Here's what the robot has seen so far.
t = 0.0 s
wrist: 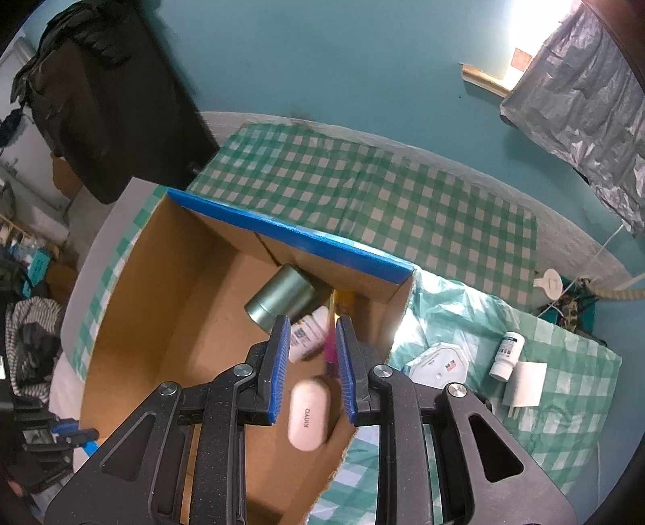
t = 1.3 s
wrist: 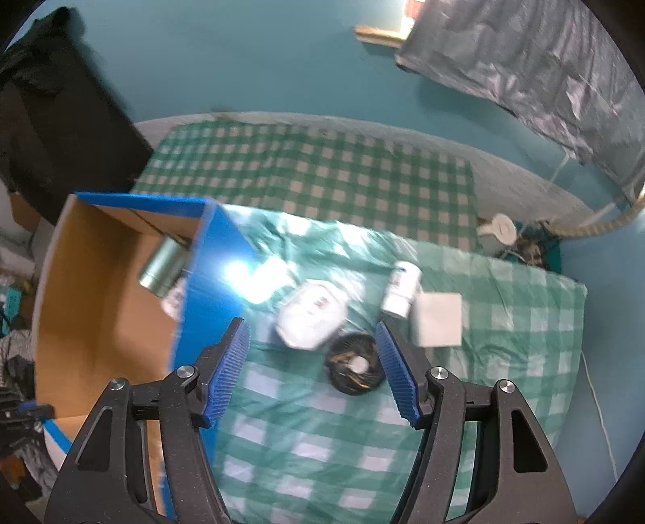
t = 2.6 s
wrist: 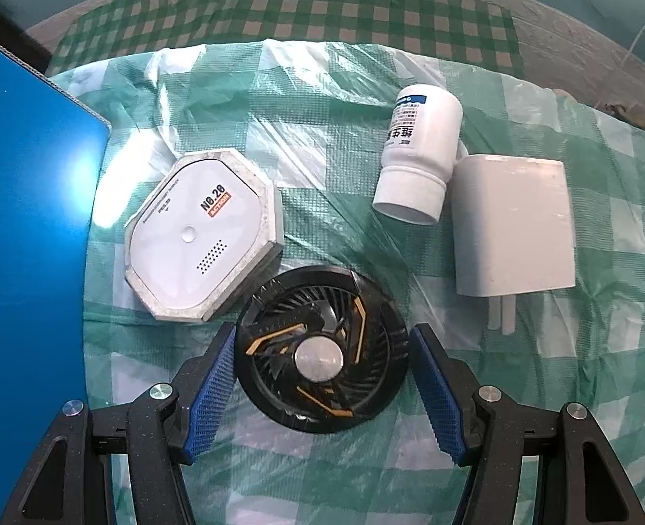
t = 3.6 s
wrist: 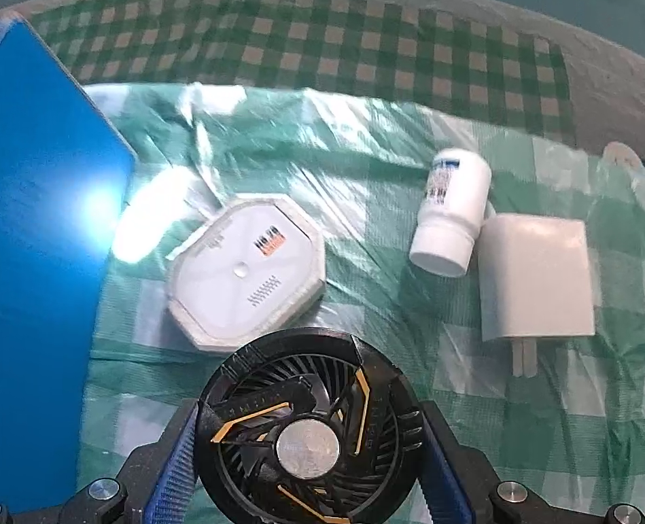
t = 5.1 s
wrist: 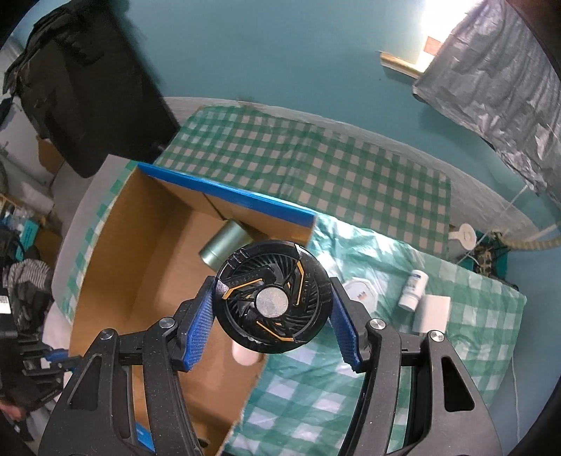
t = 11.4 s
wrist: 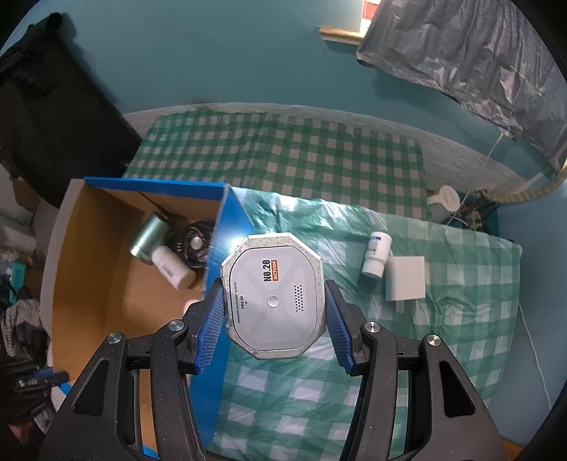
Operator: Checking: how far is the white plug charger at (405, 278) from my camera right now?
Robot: 0.209 metres
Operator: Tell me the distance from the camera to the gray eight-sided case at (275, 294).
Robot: 0.110 metres
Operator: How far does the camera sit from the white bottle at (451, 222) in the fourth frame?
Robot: 0.160 metres
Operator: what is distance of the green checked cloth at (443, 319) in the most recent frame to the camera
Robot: 0.207 metres
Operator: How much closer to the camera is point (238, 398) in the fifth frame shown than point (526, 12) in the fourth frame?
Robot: 0.356 metres
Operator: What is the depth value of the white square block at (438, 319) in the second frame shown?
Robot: 0.203 metres
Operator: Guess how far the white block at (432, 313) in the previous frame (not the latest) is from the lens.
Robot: 0.201 metres
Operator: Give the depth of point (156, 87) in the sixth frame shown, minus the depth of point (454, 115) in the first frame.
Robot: 0.185 metres
